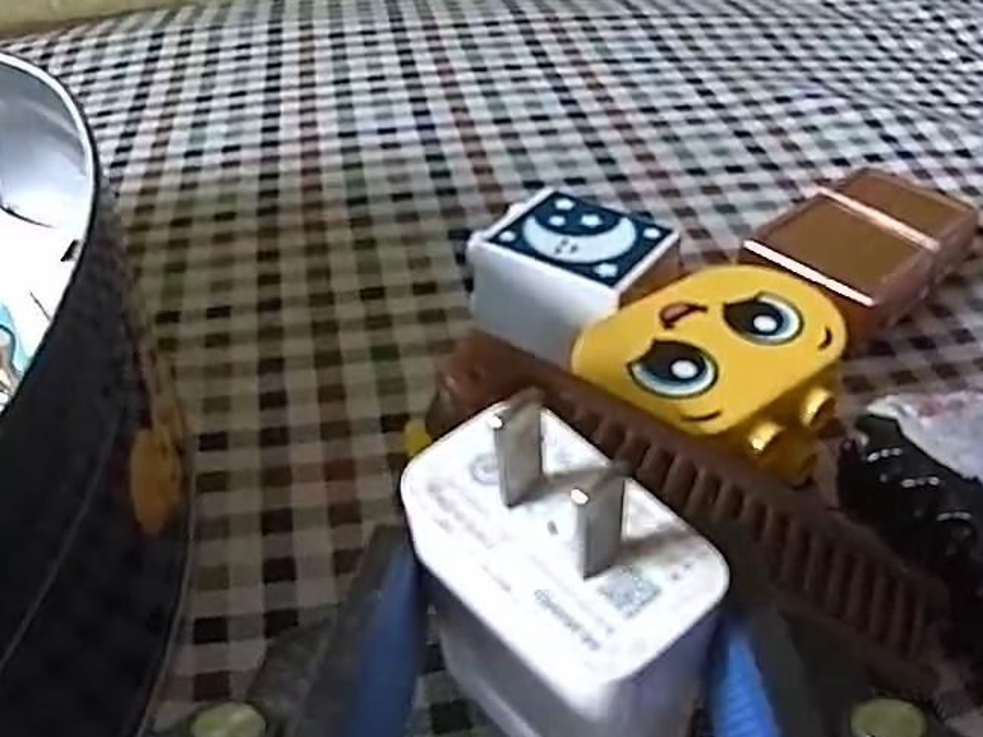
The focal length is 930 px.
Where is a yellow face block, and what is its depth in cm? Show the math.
Pixel: (722, 350)
Edge pixels: (601, 319), (825, 372)
Apparent span = √((825 - 601)² + (372 - 319)²) = 230 px
Real span ≈ 4.6 cm
Distance from the camera = focal length × real span / apparent span = 930 × 4.6 / 230 = 18.6 cm
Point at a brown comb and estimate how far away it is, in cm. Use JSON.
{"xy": [831, 576], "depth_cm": 14.6}
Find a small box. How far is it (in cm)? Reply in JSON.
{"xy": [562, 260], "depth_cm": 20.4}
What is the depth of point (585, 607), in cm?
9.3
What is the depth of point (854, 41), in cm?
42.1
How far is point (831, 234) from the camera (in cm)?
24.5
